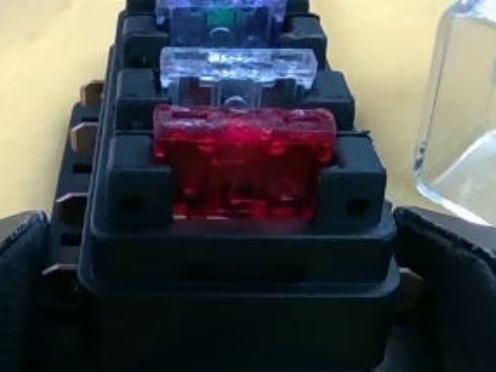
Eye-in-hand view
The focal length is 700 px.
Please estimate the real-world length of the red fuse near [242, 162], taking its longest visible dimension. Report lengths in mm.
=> Probably 18 millimetres.
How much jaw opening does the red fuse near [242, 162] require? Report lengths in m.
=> It measures about 0.012 metres.
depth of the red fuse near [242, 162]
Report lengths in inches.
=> Looks like 3.0 inches.
